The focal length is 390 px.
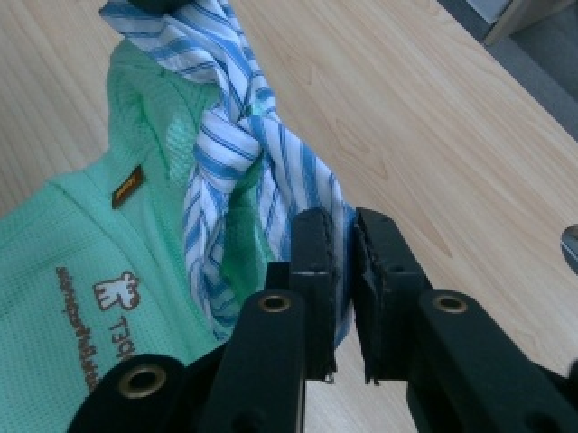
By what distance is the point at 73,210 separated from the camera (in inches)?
9.10

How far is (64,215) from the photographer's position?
0.229 meters

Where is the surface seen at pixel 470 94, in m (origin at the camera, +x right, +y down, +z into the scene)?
(0.159, -0.107, 0.336)

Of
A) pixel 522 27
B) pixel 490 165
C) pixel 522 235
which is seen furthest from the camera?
pixel 522 27

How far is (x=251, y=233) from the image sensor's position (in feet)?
0.347

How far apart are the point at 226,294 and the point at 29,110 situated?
23.2cm

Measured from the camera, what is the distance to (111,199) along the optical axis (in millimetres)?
233

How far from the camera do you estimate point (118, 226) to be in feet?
0.731

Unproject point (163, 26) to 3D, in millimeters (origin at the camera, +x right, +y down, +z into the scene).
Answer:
(-35, -54, 112)

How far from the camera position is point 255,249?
106 millimetres

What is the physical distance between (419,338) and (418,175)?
24.1 cm

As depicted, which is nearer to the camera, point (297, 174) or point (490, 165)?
point (297, 174)

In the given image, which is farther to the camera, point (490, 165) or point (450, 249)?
point (490, 165)

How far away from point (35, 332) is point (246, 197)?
16.7cm

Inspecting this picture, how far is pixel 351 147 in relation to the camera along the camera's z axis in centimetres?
29.2

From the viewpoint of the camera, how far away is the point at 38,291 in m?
0.208

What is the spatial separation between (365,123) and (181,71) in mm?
214

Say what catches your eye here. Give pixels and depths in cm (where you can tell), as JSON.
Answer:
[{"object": "knot", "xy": [237, 121], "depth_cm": 10.2}, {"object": "green mesh bag", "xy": [33, 289]}, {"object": "striped fabric", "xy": [335, 213], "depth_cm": 8.8}]
